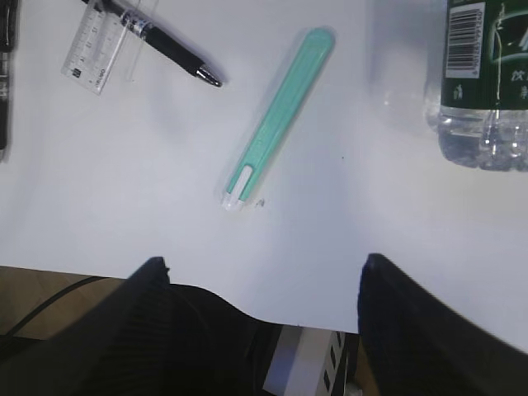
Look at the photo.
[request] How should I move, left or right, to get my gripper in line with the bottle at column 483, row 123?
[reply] Right
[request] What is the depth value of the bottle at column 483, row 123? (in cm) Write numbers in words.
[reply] Eighteen centimetres
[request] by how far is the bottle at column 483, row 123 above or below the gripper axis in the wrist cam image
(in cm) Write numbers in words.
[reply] Up by two centimetres
